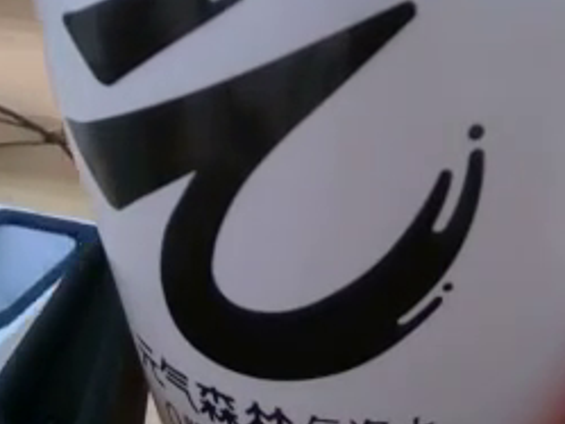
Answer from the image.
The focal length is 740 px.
The estimated depth of the bottle near (364, 166) from the camera is 6.4 cm.
Measured point to point, the spot at pixel (464, 91) and the bottle near (364, 166) are 1.0 cm apart.
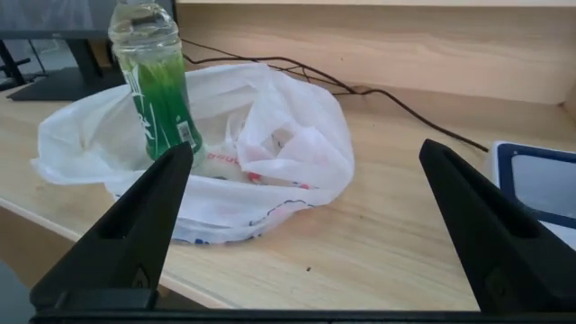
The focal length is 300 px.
The estimated depth of the white barcode scanner near (540, 184) from the camera is 23.1 cm.
Measured point to point, the spot at pixel (172, 260) and the crumpled white shopping bag near (279, 153) are 16.0 cm apart.
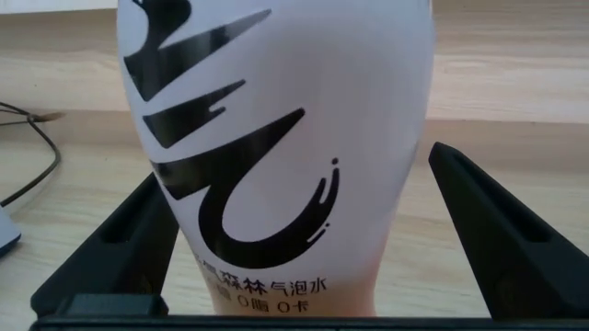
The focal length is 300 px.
The estimated depth of the spot at pixel (544, 194) from the camera is 24.3 cm.
Measured point to point, the spot at pixel (126, 178) and the spot at pixel (394, 260) are 26.7 cm apart.
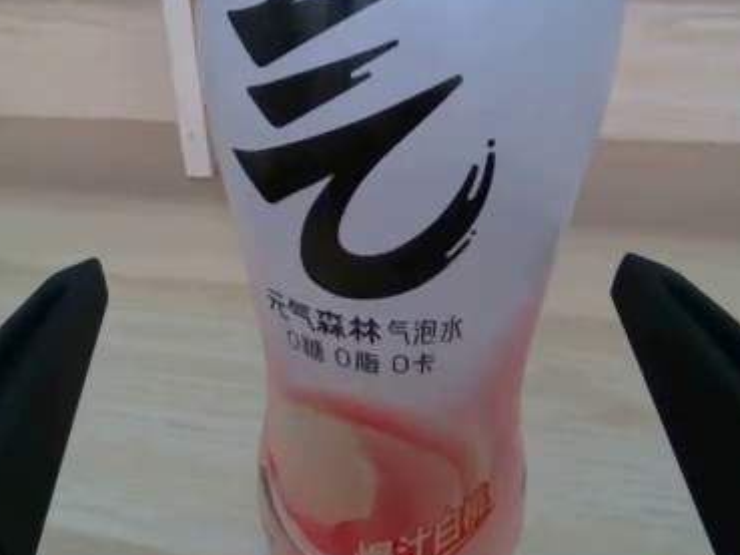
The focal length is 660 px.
The estimated depth of the spot at pixel (209, 501) from the camera is 19.8 cm.
Measured point to point, the bottle near (402, 245) and the spot at pixel (410, 47) are 2.7 cm apart.
